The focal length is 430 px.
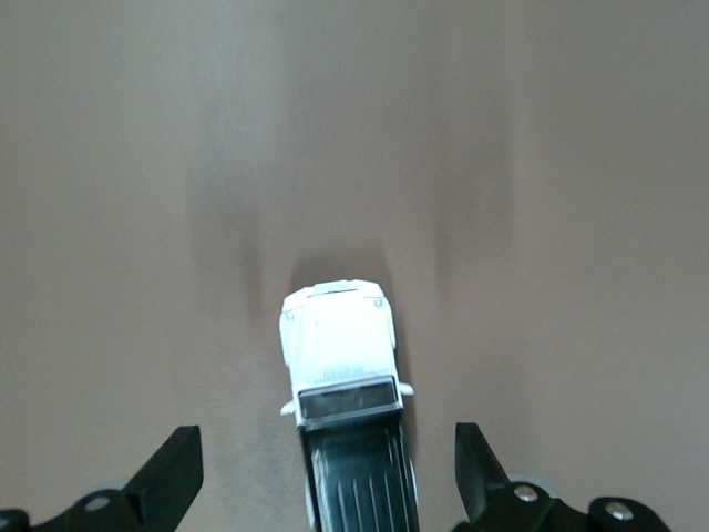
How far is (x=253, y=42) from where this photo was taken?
20.0 centimetres

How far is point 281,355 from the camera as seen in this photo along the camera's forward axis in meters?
0.21

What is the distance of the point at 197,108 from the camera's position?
0.655 feet

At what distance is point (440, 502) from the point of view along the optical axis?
22.4 cm

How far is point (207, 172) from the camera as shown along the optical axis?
0.20 meters

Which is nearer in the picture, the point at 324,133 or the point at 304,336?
the point at 304,336

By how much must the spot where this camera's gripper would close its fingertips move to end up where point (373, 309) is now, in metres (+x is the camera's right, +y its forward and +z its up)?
(0.017, 0.017, 0.046)

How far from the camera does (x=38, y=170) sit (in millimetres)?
195

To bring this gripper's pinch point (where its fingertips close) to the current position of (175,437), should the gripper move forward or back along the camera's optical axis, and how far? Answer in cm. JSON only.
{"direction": "back", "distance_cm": 2.5}

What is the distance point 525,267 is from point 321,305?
11.1 centimetres

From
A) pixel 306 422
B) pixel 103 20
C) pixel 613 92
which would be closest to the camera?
pixel 306 422

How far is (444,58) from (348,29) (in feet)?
0.16

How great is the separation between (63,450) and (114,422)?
1.06 inches

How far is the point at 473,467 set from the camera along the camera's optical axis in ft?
0.40

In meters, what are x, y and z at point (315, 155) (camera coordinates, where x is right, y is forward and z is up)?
(-0.021, 0.207, 0.055)

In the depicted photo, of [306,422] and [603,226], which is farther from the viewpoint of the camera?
[603,226]

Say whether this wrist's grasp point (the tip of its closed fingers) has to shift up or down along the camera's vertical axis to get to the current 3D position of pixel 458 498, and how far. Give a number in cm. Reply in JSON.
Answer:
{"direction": "down", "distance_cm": 5.8}

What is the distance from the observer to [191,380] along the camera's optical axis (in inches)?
8.18

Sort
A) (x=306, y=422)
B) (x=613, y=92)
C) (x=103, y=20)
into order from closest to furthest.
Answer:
(x=306, y=422), (x=103, y=20), (x=613, y=92)

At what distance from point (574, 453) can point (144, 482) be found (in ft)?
0.70

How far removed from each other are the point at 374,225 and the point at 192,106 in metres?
0.10

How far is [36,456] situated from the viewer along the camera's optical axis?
0.20 meters

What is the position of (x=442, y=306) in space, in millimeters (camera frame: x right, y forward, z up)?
(43, 218, -18)

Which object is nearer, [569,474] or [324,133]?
[324,133]

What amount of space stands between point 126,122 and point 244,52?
6.3 cm

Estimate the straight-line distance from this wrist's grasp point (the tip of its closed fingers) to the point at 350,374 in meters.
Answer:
0.02

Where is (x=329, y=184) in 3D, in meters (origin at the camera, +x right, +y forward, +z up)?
(-0.014, 0.208, 0.042)
